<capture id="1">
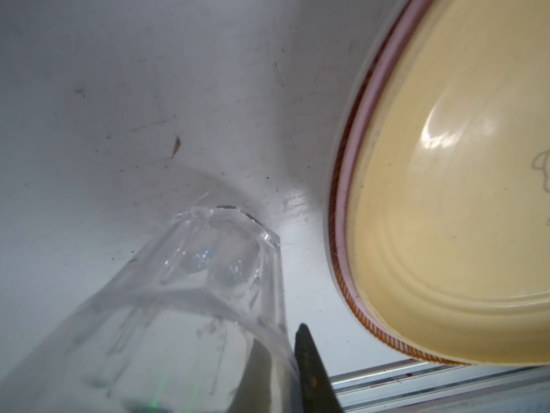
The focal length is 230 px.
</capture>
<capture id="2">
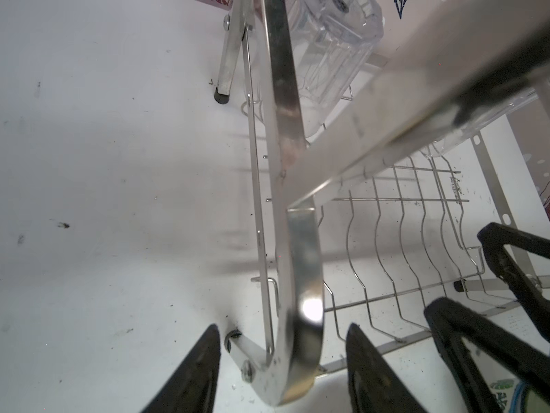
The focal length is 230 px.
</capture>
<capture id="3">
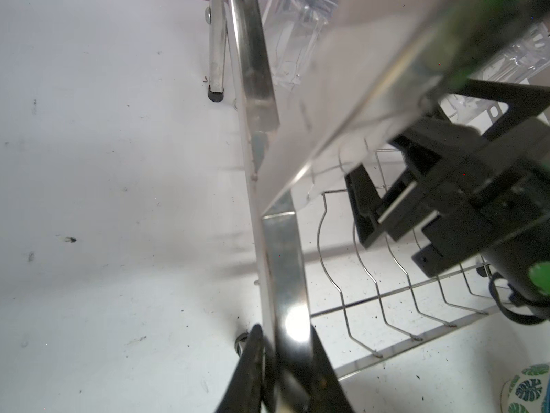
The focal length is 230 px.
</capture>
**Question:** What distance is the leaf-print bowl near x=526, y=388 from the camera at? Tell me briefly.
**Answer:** That's 22.1 centimeters.

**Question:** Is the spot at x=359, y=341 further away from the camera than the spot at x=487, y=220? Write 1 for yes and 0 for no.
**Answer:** 1

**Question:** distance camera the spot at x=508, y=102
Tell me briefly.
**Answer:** Around 13.9 centimeters.

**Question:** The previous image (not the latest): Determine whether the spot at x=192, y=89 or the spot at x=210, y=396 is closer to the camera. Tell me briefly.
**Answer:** I'd say the spot at x=210, y=396.

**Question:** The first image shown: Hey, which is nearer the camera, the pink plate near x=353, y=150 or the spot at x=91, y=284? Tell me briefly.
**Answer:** Pretty sure it's the pink plate near x=353, y=150.

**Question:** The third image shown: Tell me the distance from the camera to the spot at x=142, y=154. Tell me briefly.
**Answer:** The depth is 21.1 centimeters.

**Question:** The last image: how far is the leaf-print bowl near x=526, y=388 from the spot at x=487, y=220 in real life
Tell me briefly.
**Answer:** Best guess: 26.2 centimeters.

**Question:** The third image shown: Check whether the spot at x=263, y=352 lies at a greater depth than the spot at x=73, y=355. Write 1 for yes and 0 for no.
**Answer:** 0

